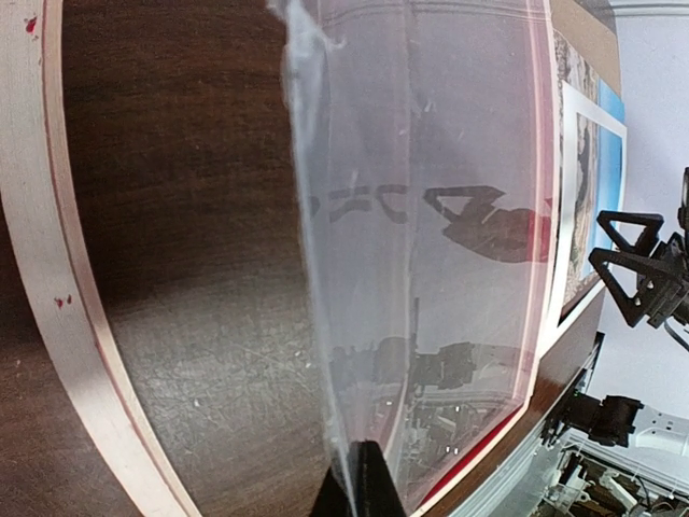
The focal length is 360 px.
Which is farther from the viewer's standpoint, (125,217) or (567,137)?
(567,137)

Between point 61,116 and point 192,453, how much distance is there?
0.137 m

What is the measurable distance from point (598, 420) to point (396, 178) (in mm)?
609

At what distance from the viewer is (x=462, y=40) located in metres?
0.164

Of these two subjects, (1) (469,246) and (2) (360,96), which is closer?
(2) (360,96)

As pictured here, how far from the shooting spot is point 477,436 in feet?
0.958

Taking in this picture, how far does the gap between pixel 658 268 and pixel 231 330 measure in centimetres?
31.7

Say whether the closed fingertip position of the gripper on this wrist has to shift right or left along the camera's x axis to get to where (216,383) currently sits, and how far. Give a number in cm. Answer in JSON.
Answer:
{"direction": "left", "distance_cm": 5.6}

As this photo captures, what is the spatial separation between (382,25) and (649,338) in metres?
0.813

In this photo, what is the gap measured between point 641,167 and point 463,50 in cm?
64.1

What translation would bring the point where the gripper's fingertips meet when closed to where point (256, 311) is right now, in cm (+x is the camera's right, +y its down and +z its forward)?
(-3.9, -3.6, 4.6)

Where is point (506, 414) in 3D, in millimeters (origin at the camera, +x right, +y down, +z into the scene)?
(159, 149, 333)

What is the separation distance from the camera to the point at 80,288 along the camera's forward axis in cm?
9.4

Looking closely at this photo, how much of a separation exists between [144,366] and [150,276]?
0.034 m

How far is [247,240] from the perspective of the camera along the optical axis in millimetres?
130

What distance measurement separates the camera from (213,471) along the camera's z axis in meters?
0.139

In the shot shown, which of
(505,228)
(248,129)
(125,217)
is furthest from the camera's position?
(505,228)

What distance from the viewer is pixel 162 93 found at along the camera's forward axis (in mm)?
97

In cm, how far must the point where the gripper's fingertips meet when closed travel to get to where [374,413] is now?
9.0

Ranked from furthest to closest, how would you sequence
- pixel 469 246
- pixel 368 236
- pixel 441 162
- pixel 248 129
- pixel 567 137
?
1. pixel 567 137
2. pixel 469 246
3. pixel 441 162
4. pixel 368 236
5. pixel 248 129

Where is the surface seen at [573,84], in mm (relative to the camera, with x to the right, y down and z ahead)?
(231, -195, 299)

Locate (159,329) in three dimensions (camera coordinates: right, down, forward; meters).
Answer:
(-0.068, 0.021, 0.115)

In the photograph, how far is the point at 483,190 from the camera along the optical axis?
20.2 centimetres

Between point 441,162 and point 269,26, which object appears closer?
point 269,26

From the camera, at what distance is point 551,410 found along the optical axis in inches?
20.12

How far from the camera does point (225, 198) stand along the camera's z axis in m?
0.121

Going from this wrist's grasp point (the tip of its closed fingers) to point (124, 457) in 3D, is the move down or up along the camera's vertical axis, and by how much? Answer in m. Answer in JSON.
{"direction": "down", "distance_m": 0.021}
